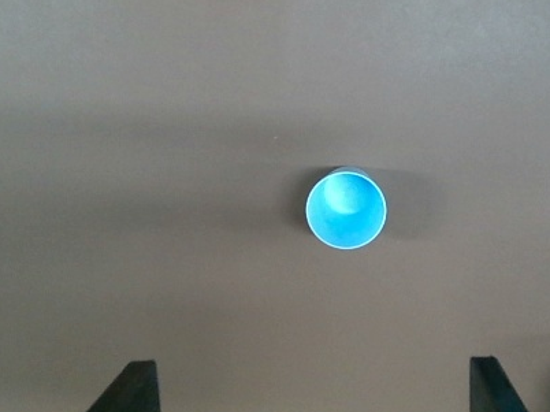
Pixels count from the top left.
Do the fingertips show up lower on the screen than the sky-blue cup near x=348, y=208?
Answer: yes
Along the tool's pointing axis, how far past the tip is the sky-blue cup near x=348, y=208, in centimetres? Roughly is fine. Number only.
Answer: 43
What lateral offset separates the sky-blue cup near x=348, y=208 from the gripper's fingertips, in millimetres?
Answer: right by 12
